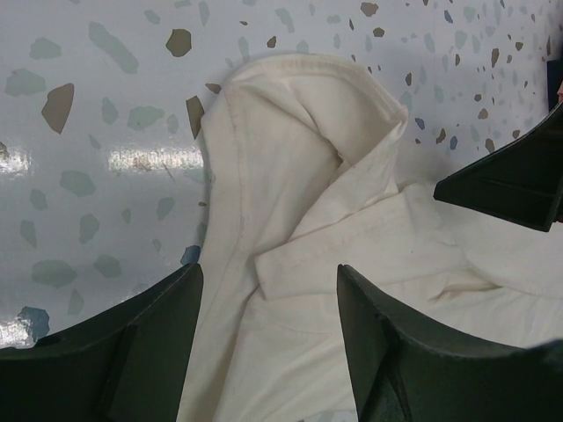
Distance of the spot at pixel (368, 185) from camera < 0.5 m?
yes
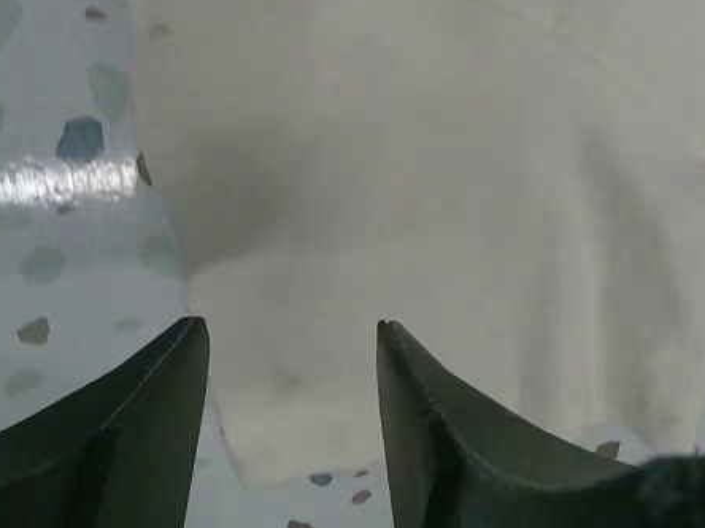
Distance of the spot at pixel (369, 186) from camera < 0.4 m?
yes
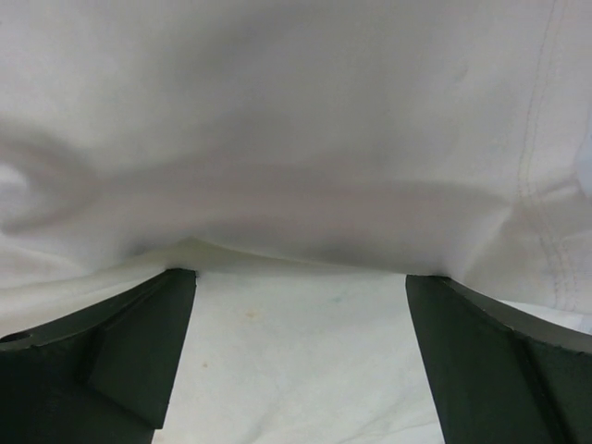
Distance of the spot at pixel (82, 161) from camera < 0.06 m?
no
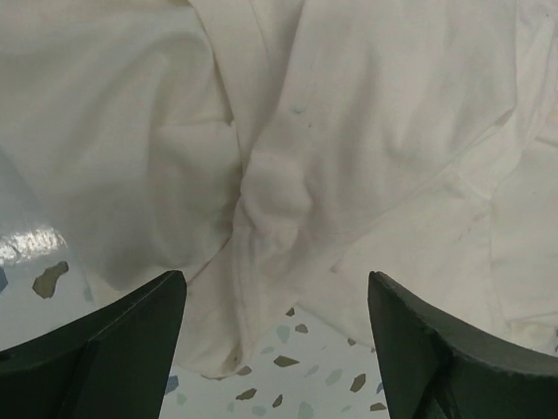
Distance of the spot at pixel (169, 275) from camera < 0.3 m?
yes
